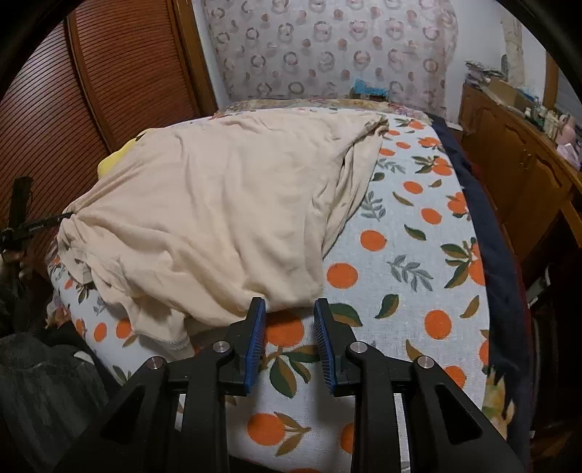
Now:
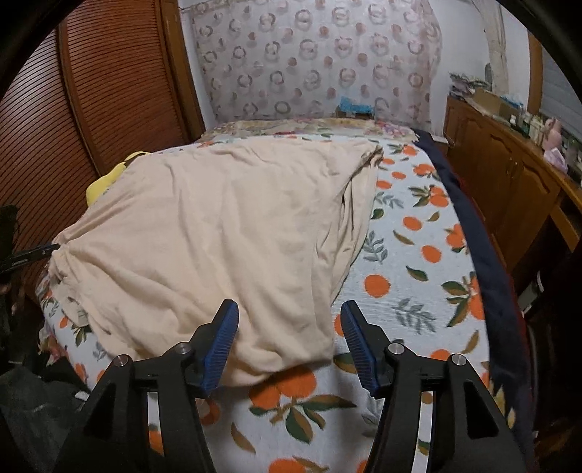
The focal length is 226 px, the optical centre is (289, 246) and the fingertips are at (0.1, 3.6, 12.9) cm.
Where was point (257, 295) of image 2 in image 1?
[251, 240]
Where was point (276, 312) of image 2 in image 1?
[268, 256]
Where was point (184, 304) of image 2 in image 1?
[178, 244]
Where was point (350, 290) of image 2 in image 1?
[344, 244]
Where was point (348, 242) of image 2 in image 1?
[346, 198]
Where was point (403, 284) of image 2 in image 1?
[400, 241]
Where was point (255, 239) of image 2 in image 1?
[254, 192]
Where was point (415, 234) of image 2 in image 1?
[416, 197]
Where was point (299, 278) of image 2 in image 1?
[292, 224]
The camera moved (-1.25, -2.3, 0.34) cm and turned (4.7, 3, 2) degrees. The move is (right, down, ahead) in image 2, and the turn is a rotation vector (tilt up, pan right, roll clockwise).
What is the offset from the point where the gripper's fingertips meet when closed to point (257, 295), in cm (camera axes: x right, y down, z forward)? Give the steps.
In image 1: (251, 240)
Lens distortion: small
Corrected for the turn = (251, 240) rotated by (-4.7, -3, -2) degrees = (239, 260)
Shift in y = 260 − 295 = -35 px
Pixels from centre = 260 − 246 = 14 px
Depth = (focal length × move down − pixels from centre × move ahead) ÷ shift = (226 × (-2.3) − 14 × 0.34) ÷ (-35) = (-519.8 − 4.76) ÷ (-35) = -524.56 ÷ (-35) = 15.0 cm
Right of the camera = (x − centre x) × depth ÷ focal length = (257 − 289) × 15.0 ÷ 226 = -2.1 cm
Down from the camera = (y − centre y) × depth ÷ focal length = (295 − 246) × 15.0 ÷ 226 = 3.3 cm
From the fingertips = (right, down, depth) − fingertips = (-2.1, 3.3, 15.0) − (0.1, 3.6, 12.9) = (-2.2, -0.3, 2.1) cm
Between the fingers? no
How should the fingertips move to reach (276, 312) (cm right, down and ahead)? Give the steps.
In image 1: (268, 256)
Lens distortion: small
Corrected for the turn = (268, 256) rotated by (-4.7, -3, -2) degrees = (256, 276)
Shift in y = 276 − 312 = -36 px
Pixels from centre = 276 − 246 = 30 px
Depth = (focal length × move down − pixels from centre × move ahead) ÷ shift = (226 × (-2.3) − 30 × 0.34) ÷ (-36) = (-519.8 − 10.2) ÷ (-36) = -530 ÷ (-36) = 14.7 cm
Right of the camera = (x − centre x) × depth ÷ focal length = (276 − 289) × 14.7 ÷ 226 = -0.8 cm
Down from the camera = (y − centre y) × depth ÷ focal length = (312 − 246) × 14.7 ÷ 226 = 4.3 cm
From the fingertips = (right, down, depth) − fingertips = (-0.8, 4.3, 14.7) − (0.1, 3.6, 12.9) = (-0.9, 0.7, 1.8) cm
Between the fingers? no
